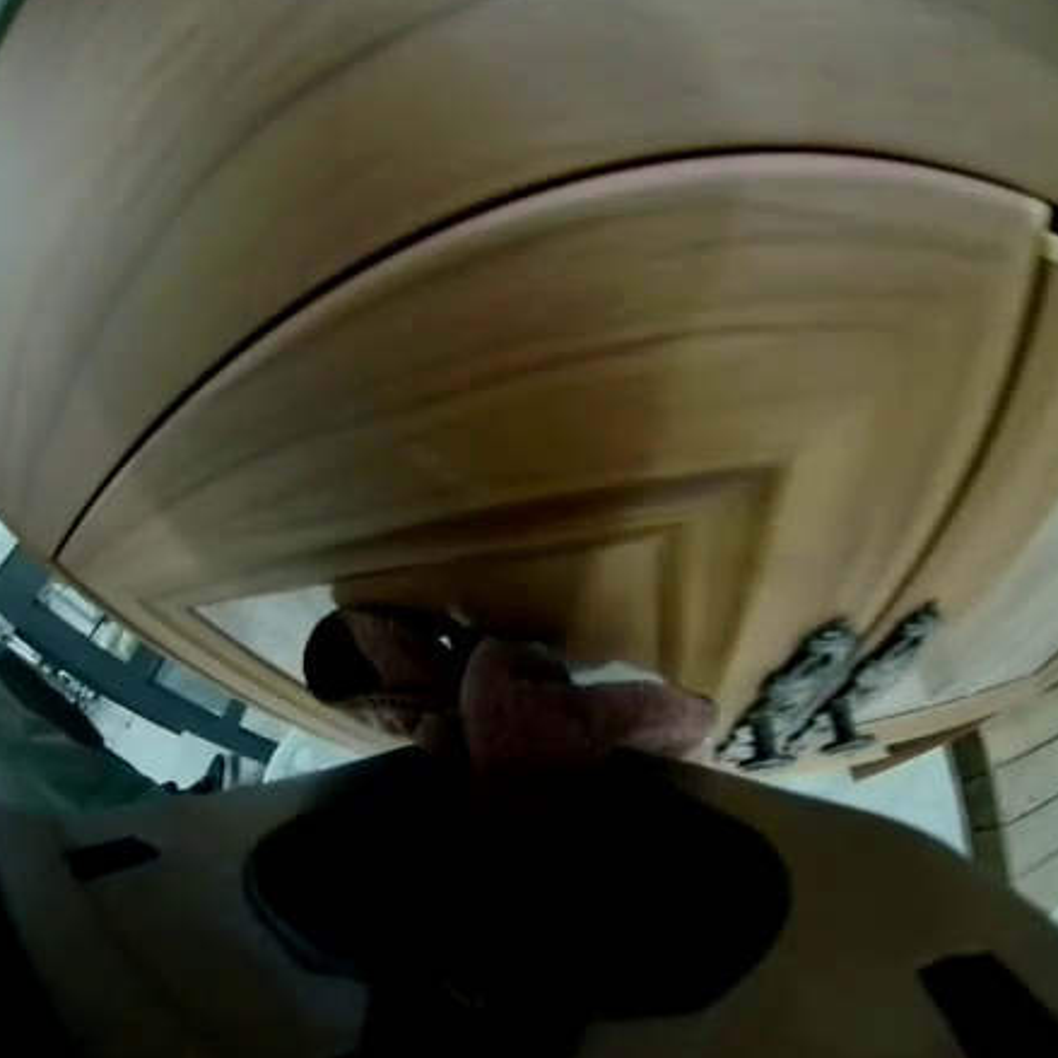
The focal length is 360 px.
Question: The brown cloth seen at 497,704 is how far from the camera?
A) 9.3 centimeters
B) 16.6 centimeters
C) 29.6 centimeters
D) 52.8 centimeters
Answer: A

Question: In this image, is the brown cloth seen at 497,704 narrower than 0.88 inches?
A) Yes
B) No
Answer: B

